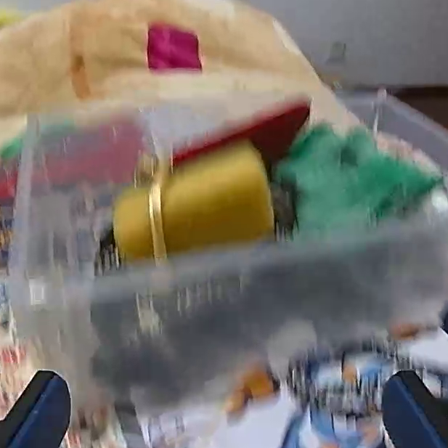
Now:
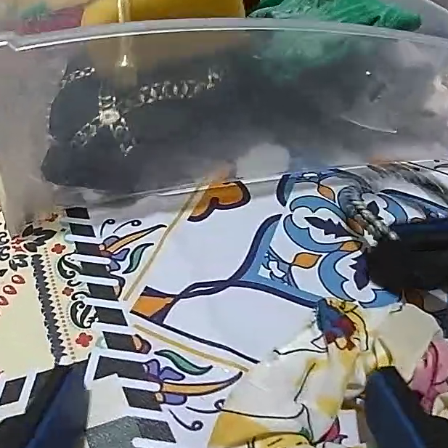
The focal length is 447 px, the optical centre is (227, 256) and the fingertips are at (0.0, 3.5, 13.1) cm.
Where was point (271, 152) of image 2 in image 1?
[298, 329]
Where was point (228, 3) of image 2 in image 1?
[257, 214]
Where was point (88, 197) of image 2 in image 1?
[134, 392]
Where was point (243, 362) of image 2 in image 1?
out of view
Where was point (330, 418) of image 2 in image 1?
out of view
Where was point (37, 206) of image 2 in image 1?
[87, 401]
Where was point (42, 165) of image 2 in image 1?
[89, 364]
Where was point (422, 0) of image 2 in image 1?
[443, 139]
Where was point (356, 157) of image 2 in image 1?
[378, 324]
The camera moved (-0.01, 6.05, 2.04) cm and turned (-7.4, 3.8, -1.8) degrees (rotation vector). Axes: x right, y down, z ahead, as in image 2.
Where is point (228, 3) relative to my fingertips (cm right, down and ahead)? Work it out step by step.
Match in image 1: (257, 214)
Lens distortion: too large to triangulate
Estimated depth ≈ 15.0 cm
Right of the camera ≈ 0.0 cm
Down from the camera ≈ -9.6 cm
From the fingertips = (right, down, depth) - fingertips = (0.0, -9.6, 15.0) - (0.0, 3.5, 13.1) = (0.0, -13.1, 1.9) cm
Would closing now pinch that exact spot? no
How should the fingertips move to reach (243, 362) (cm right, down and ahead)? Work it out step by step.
Match in image 1: out of view, so can't triangulate
Estimated depth ≈ 13.6 cm
Right of the camera = (x - centre x) · depth / focal length = (243 - 227) · 13.6 / 447 = 0.5 cm
Down from the camera = (y - centre y) · depth / focal length = (362 - 256) · 13.6 / 447 = 3.2 cm
From the fingertips = (right, down, depth) - fingertips = (0.5, 3.2, 13.6) - (0.0, 3.5, 13.1) = (0.5, -0.3, 0.5) cm
Would closing now pinch that exact spot? maybe
